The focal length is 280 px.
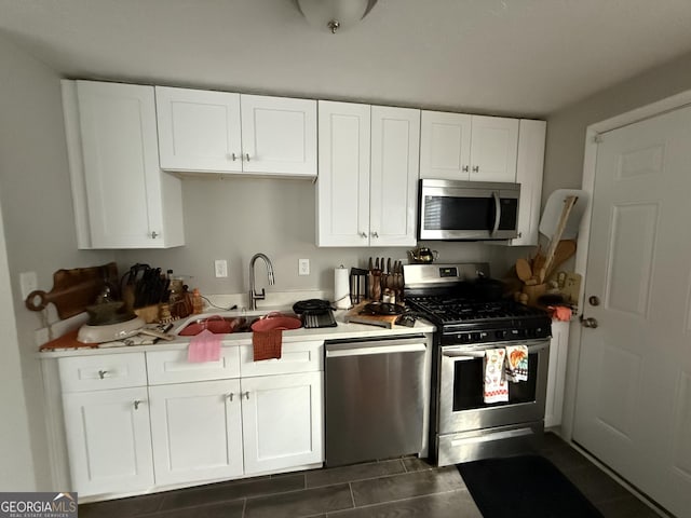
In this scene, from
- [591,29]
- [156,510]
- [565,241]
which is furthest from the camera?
[565,241]

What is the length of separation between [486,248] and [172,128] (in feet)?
8.47

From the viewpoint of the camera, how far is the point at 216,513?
61.3 inches

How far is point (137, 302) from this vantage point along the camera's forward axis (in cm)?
180

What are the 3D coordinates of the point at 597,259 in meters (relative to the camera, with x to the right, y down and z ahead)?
(1.65, 0.00, 1.85)

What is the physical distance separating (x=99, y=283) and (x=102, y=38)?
4.55 ft

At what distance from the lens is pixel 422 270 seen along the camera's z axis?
2.36 metres

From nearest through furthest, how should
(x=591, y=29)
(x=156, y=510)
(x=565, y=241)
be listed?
(x=591, y=29) → (x=156, y=510) → (x=565, y=241)

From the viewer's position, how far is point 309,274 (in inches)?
90.6

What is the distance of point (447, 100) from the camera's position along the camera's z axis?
1.92 metres

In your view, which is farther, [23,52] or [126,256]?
[126,256]

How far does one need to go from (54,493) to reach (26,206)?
1.46 m

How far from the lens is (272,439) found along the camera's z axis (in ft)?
5.51

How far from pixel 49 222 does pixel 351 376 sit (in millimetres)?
1836

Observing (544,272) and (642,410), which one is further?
(544,272)

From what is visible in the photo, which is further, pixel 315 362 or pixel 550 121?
pixel 550 121

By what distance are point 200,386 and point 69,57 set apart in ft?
6.03

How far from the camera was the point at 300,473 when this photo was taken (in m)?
1.81

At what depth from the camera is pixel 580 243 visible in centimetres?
193

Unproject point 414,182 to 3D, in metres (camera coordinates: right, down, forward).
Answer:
(0.50, -0.55, 2.04)

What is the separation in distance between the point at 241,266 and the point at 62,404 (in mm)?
1203

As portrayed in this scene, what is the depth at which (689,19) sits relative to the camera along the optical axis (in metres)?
1.17

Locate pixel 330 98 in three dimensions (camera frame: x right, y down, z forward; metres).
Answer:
(-0.10, -1.09, 1.92)
